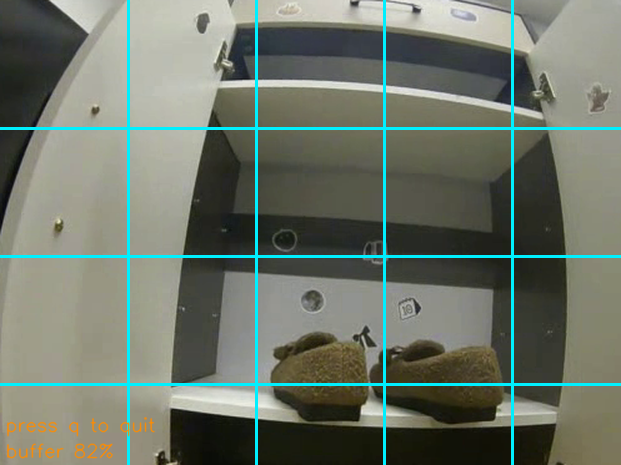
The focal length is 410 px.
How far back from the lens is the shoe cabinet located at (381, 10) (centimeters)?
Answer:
The shoe cabinet located at (381, 10) sits about 56.4 centimeters away.
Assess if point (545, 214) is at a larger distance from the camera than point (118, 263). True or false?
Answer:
true
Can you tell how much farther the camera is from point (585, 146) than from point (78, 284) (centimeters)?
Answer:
15.9 centimeters farther.
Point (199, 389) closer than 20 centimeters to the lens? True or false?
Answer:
false
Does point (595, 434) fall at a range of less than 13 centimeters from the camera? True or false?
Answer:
false
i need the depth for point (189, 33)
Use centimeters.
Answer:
Approximately 37.9 centimeters.
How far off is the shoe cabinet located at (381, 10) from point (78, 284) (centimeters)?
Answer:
Best guess: 62.8 centimeters.
